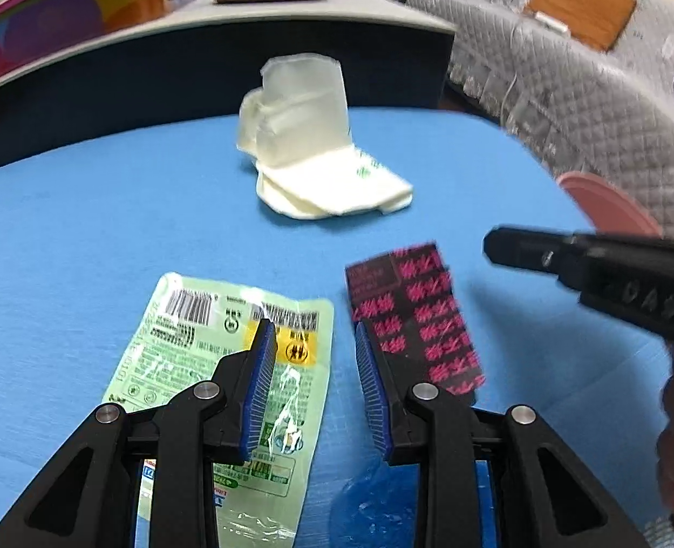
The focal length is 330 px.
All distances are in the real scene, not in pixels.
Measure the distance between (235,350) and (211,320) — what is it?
0.02m

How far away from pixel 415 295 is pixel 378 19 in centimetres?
24.9

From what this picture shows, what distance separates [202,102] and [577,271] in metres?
0.31

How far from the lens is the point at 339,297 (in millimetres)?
171

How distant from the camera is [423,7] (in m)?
1.05

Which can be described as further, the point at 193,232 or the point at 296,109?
the point at 296,109

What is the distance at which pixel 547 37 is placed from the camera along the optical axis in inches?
22.37

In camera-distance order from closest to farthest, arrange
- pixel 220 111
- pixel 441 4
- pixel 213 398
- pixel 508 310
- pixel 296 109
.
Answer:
pixel 213 398, pixel 508 310, pixel 296 109, pixel 220 111, pixel 441 4

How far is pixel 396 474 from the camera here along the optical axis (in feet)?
0.37

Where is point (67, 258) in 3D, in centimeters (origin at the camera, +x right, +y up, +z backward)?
(-17.4, 0.6, -16.4)

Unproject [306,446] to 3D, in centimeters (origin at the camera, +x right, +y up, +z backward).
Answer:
(-1.1, -7.0, -12.2)

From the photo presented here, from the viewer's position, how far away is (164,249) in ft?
0.58

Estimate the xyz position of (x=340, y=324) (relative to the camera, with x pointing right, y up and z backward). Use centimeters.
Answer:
(0.2, -2.5, -16.2)

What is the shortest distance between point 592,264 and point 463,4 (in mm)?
1240

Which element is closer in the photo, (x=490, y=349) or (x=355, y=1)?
(x=490, y=349)

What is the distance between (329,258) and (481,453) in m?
0.14

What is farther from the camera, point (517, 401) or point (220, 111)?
point (220, 111)

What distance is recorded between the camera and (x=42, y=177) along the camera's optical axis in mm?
209

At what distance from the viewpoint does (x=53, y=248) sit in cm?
16.6

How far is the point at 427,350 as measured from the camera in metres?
0.13

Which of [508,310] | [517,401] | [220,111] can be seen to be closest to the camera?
[517,401]

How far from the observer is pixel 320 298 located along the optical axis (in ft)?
0.56

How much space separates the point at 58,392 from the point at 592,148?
0.91m
